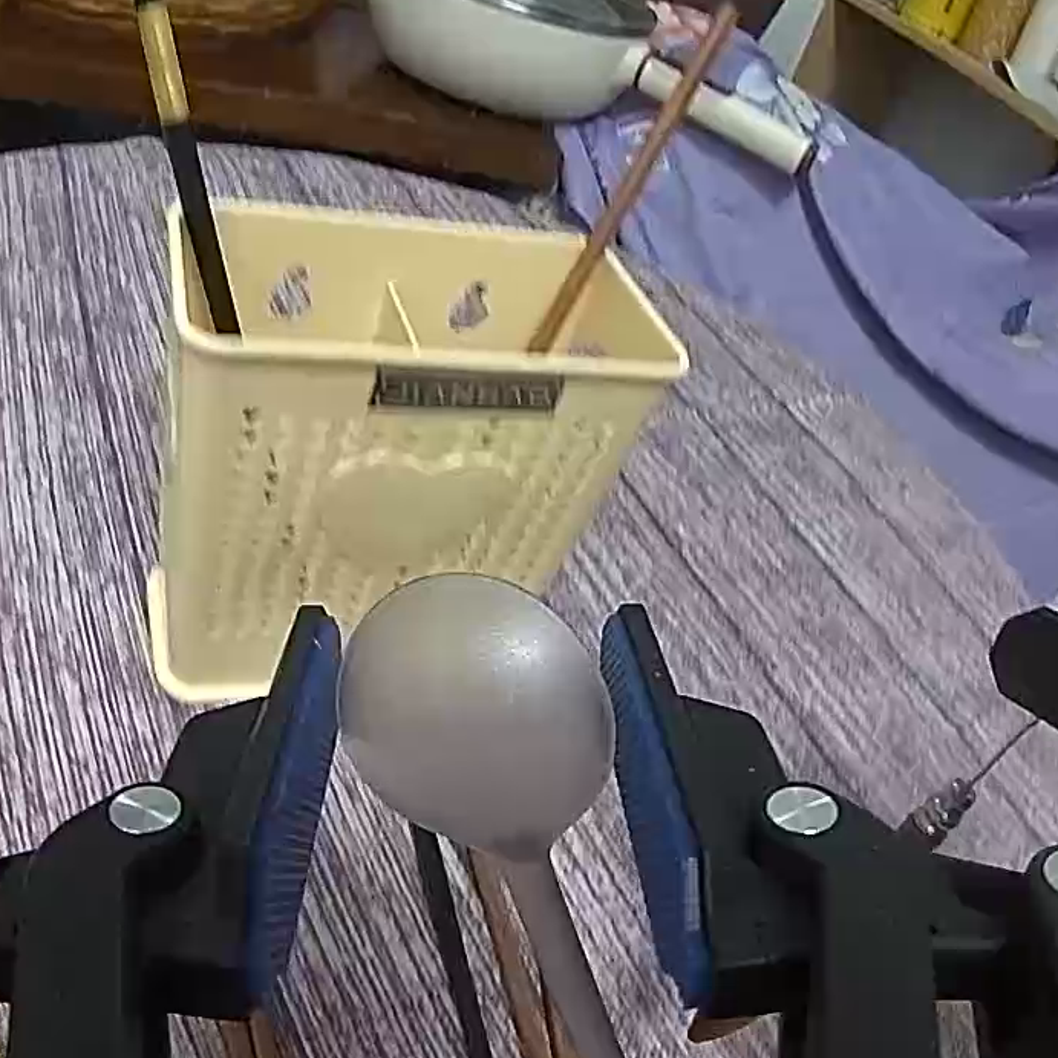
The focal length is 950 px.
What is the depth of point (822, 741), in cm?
36.3
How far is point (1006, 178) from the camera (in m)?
1.01
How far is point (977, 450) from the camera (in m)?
0.73
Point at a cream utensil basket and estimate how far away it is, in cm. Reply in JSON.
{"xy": [386, 432], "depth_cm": 24.5}
